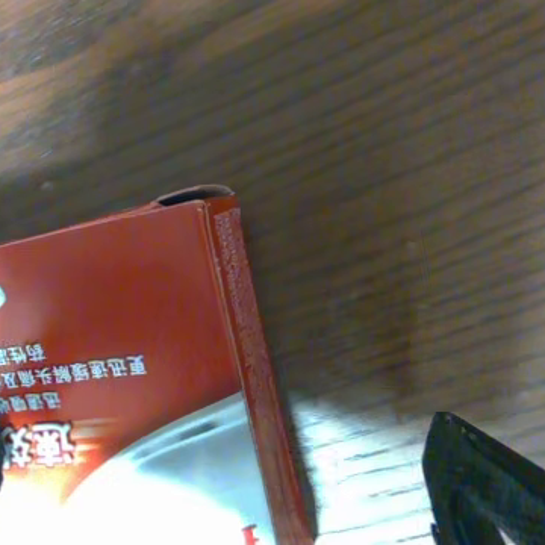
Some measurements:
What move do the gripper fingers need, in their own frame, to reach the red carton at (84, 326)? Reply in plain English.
2.3 cm to the left, 2.6 cm up and 0.3 cm forward to reach the red carton.
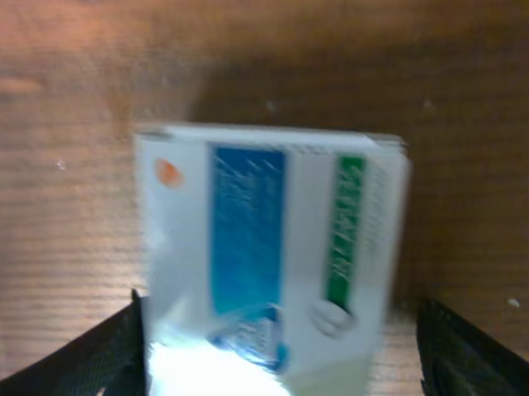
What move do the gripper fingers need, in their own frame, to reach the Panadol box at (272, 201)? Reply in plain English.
0.3 cm to the left, 4.2 cm up and 1.1 cm back to reach the Panadol box.
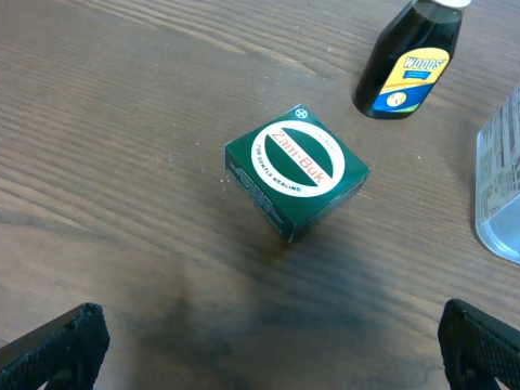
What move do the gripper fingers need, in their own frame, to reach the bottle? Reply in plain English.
9.4 cm to the right, 5.6 cm up and 16.7 cm forward to reach the bottle.
